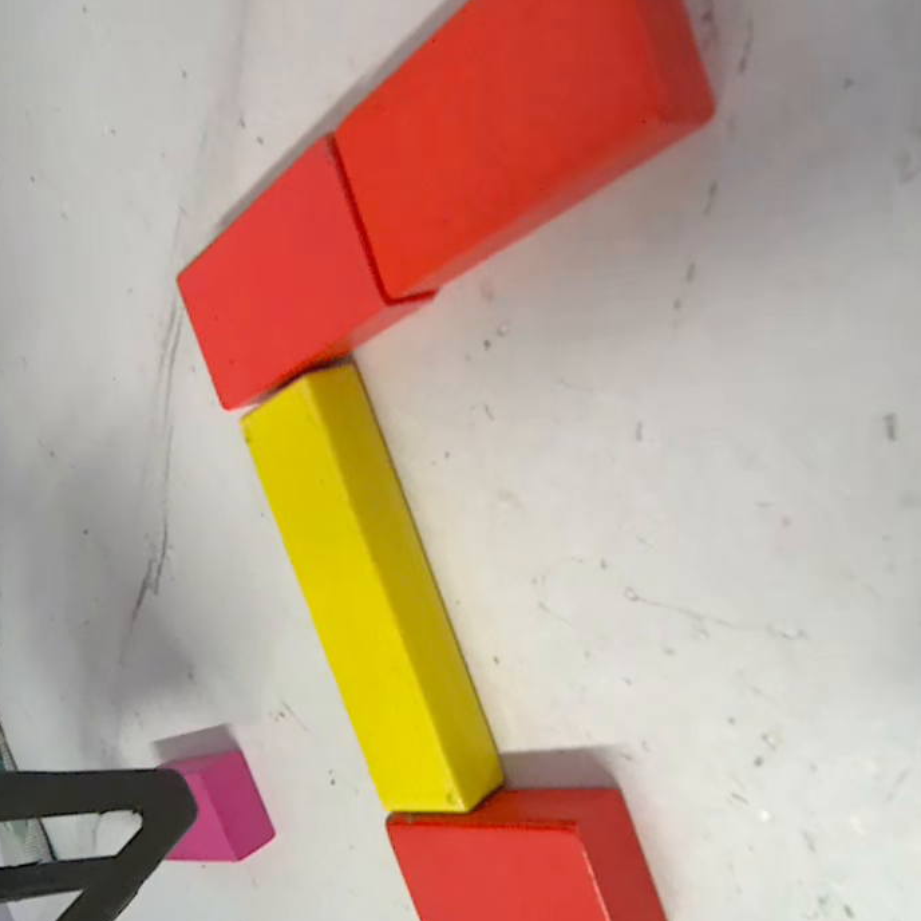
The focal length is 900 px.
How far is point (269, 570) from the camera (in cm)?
23.7
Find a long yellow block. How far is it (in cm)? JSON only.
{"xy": [317, 443], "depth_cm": 18.2}
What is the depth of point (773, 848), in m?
0.154
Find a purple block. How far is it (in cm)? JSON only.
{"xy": [228, 834], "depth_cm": 27.1}
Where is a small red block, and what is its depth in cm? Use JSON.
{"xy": [281, 293], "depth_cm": 17.5}
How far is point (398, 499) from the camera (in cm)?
18.9
